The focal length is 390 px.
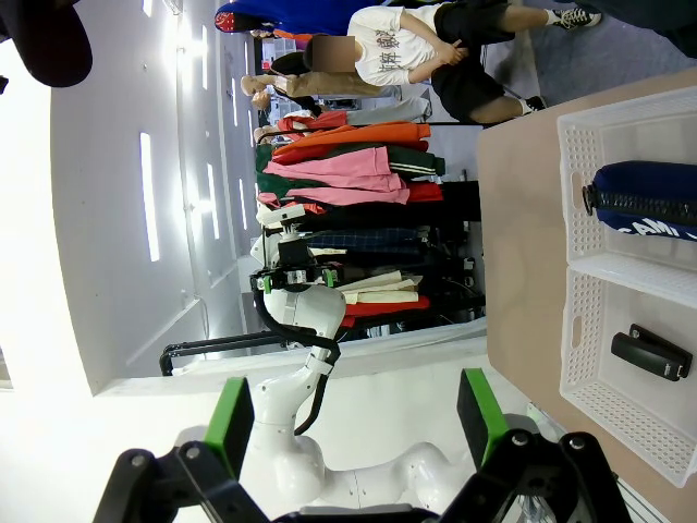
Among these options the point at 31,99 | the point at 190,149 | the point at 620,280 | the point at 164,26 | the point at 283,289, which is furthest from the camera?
the point at 190,149

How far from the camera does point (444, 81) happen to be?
1748mm

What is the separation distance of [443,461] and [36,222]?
215.2cm

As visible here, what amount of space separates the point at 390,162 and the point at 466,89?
526 millimetres

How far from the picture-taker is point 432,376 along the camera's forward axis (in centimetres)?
192.1

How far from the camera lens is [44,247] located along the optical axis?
1.637 metres

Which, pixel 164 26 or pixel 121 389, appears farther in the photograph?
pixel 164 26

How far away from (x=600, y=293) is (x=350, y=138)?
1489 mm

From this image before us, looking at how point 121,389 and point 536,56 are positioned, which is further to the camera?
point 121,389

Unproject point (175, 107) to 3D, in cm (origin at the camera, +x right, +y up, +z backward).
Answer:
(-191.4, 174.5, -381.3)

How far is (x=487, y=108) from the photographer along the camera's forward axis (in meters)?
1.718

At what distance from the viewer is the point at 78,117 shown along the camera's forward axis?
6.185 ft

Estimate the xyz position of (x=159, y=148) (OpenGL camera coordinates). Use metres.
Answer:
(-1.782, 1.098, -3.292)

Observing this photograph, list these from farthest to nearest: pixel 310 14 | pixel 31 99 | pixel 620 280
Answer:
pixel 310 14 → pixel 31 99 → pixel 620 280

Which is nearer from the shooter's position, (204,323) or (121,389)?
(121,389)

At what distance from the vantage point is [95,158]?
2.120 metres

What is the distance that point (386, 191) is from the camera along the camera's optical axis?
177.6cm

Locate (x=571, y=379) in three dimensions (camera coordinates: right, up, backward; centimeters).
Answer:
(35.3, -18.1, -54.5)

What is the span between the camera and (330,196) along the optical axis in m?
1.780

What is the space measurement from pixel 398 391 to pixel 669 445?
161.1 centimetres

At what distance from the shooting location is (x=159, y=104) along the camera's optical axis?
3.311 m

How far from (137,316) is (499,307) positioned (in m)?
2.534

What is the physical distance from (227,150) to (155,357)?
13.048 ft
